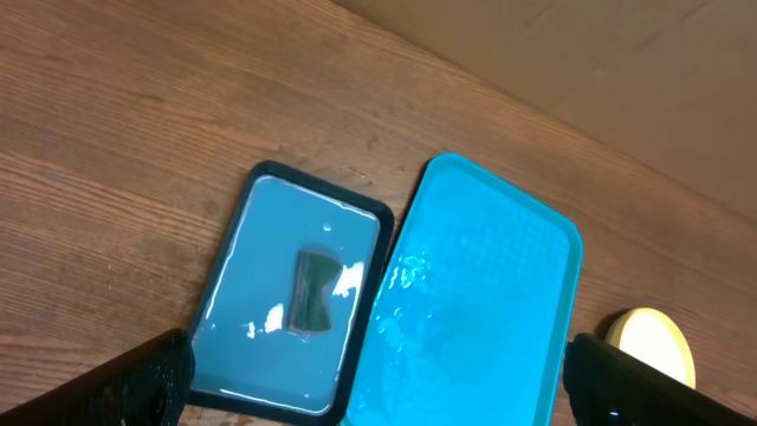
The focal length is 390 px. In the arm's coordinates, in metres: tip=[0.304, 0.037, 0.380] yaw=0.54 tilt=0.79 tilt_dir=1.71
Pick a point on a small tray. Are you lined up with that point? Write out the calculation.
Small tray: at (275, 372)
Spot straight below the gripper: (255, 319)
Offset right in the image: about 0.026 m
Offset up in the image: about -0.058 m
Image right, in the arm's axes = (cos(yaw), sin(yaw)) = (cos(0.54), sin(0.54)) = (0.858, 0.514)
Image up, in the arm's axes = (-sin(yaw), cos(yaw)) = (-0.514, 0.858)
Move = offset right * image right + offset up * image up = 0.026 * (0.858, 0.514) + (-0.058) * (-0.514, 0.858) = (0.052, -0.036) m
New position = tip + move = (0.304, 0.037) + (0.052, -0.036) = (0.356, 0.001) m
Distance to move = sqrt(0.052^2 + (-0.036)^2) = 0.063 m
Lined up (within 0.02 m)? 0.063 >= 0.02, so no
